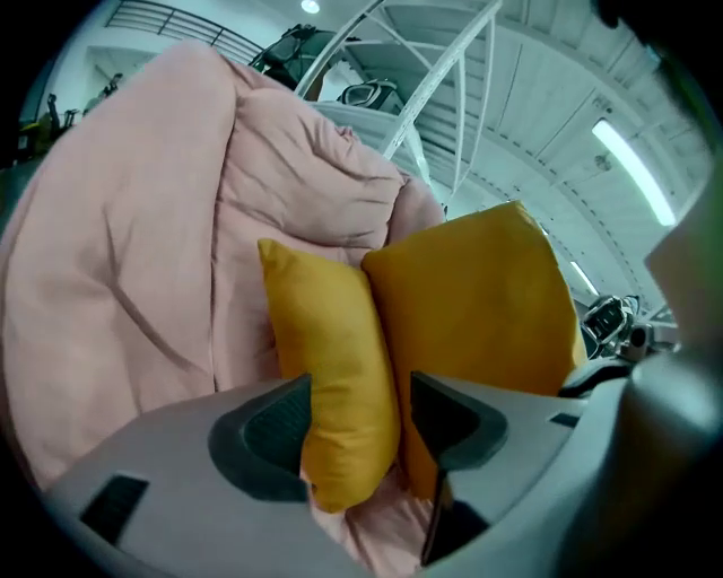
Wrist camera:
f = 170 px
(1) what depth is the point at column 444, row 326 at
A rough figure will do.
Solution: 0.23m.
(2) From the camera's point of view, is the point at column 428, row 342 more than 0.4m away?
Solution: No.
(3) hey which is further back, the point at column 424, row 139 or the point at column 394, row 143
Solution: The point at column 424, row 139.
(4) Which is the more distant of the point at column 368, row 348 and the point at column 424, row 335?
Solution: The point at column 424, row 335.
